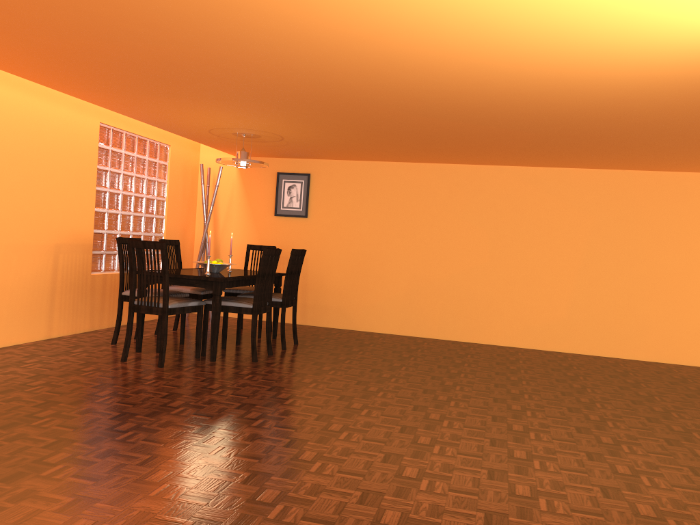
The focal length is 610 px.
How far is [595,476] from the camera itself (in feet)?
8.02

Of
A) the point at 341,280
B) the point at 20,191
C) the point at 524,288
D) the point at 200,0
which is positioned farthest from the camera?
the point at 341,280

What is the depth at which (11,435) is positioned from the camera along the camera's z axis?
2.45 m

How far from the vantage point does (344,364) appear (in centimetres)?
439

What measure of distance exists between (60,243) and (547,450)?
374 cm

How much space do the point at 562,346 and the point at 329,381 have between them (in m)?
2.80

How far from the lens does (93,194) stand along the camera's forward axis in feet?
16.1

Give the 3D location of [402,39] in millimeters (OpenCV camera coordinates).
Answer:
(213, -909, 2470)

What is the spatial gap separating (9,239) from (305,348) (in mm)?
2280

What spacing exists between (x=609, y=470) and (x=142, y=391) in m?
2.32

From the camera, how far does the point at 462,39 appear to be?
243 centimetres

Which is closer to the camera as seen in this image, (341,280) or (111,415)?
(111,415)

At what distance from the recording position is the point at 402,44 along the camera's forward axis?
2535 mm

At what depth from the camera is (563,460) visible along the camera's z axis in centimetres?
262

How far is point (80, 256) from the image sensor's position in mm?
4825

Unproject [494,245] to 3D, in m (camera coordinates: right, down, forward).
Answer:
(1.38, -0.16, 5.80)

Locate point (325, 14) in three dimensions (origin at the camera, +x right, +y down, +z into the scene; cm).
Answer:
(-9, -92, 226)

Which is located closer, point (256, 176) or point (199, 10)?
point (199, 10)

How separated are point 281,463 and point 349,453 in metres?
0.31

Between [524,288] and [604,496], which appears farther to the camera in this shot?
[524,288]

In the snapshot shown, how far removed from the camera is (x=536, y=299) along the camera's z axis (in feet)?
18.7

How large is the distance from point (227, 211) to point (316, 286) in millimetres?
1259

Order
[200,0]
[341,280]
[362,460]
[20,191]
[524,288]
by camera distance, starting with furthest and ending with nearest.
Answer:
[341,280]
[524,288]
[20,191]
[362,460]
[200,0]
